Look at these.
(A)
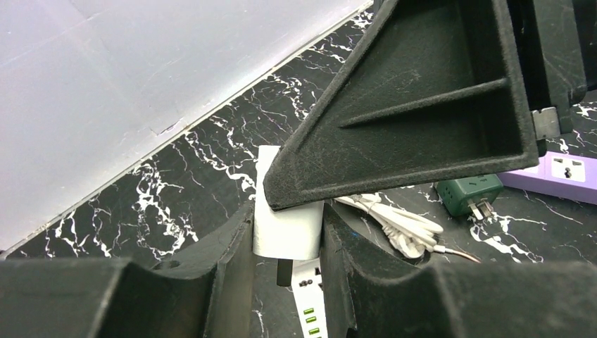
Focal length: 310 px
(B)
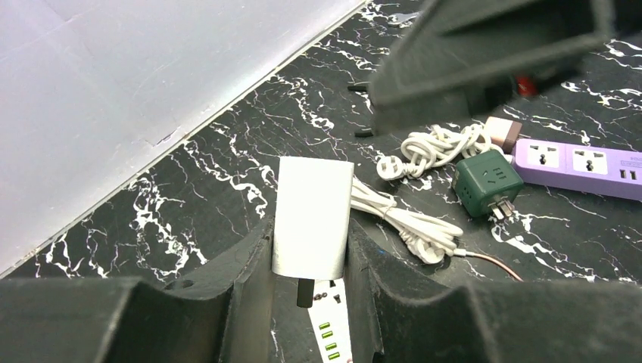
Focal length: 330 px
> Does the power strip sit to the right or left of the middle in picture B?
right
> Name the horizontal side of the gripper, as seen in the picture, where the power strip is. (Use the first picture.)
right
